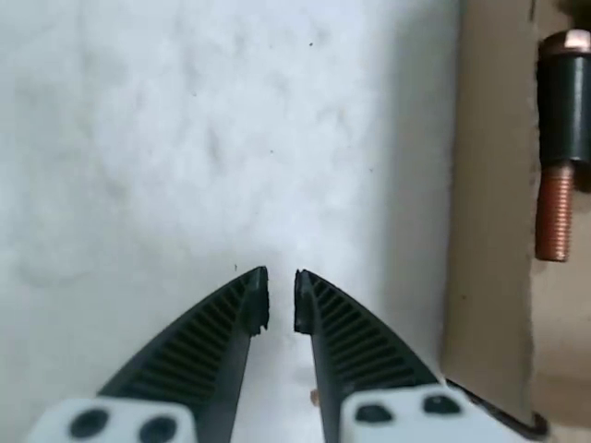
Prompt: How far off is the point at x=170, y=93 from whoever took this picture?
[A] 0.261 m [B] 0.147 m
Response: [B] 0.147 m

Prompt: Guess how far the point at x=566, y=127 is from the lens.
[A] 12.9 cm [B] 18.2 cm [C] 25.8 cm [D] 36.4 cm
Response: [A] 12.9 cm

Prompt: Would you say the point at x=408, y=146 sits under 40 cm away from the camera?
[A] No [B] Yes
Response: [B] Yes

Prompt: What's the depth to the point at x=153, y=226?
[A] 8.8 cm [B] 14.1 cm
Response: [B] 14.1 cm

